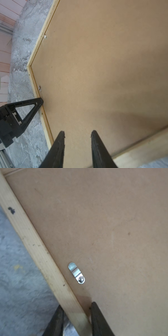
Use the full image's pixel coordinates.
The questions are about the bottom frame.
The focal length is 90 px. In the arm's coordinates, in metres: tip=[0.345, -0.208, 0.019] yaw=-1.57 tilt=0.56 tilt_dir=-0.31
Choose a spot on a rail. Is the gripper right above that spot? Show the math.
Rail: pixel (32, 243)
Spot straight below the gripper: (76, 309)
Error right in the image ~ -0.041 m
Error up in the image ~ 0.059 m
Image right, in the arm's axes = (cos(yaw), sin(yaw)) = (cos(-1.57), sin(-1.57)) = (0.001, -1.000)
Image up, in the arm's axes = (-sin(yaw), cos(yaw)) = (1.000, 0.001)
Move = error right * image right + error up * image up = -0.041 * (0.001, -1.000) + 0.059 * (1.000, 0.001) = (0.059, 0.041) m
New position = tip + move = (0.345, -0.208) + (0.059, 0.041) = (0.404, -0.167) m
Distance to move = sqrt(0.059**2 + 0.041**2) = 0.072 m
Lined up (within 0.02 m)? 0.072 >= 0.02, so no
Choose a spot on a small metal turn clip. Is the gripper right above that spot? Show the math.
Small metal turn clip: pixel (77, 273)
Spot straight below the gripper: (76, 309)
Error right in the image ~ 0.002 m
Error up in the image ~ 0.032 m
Image right, in the arm's axes = (cos(yaw), sin(yaw)) = (cos(-1.57), sin(-1.57)) = (0.001, -1.000)
Image up, in the arm's axes = (-sin(yaw), cos(yaw)) = (1.000, 0.001)
Move = error right * image right + error up * image up = 0.002 * (0.001, -1.000) + 0.032 * (1.000, 0.001) = (0.032, -0.002) m
New position = tip + move = (0.345, -0.208) + (0.032, -0.002) = (0.377, -0.210) m
Distance to move = sqrt(0.032**2 + (-0.002)**2) = 0.032 m
Lined up (within 0.02 m)? 0.032 >= 0.02, so no
